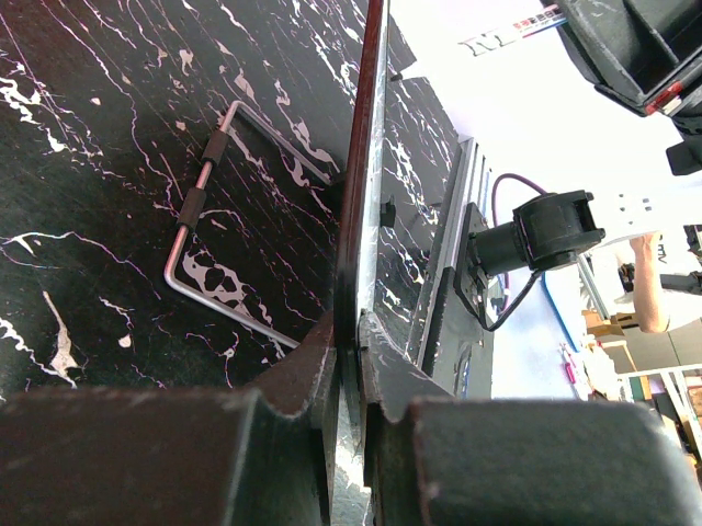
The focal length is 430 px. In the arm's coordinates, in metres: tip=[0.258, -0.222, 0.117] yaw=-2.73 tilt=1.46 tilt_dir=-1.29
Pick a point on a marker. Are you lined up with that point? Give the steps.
Marker: pixel (486, 43)
Going straight down, the gripper lands at: (178, 377)
Gap right in the image ≈ 0.041 m
Gap up in the image ≈ 0.156 m
Image right, in the arm's axes = (cos(yaw), sin(yaw)) = (cos(-2.73), sin(-2.73)) = (-0.916, -0.400)
Image up, in the arm's axes = (-sin(yaw), cos(yaw)) = (0.400, -0.916)
Move = gap right × image right + gap up × image up = 0.041 × (-0.916, -0.400) + 0.156 × (0.400, -0.916) = (0.025, -0.159) m
Target = tip + move = (0.258, -0.222) + (0.025, -0.159) = (0.283, -0.381) m
Distance to move = √(0.025² + (-0.159)²) = 0.161 m
Lined up (within 0.02 m)? 0.161 ≥ 0.02, so no
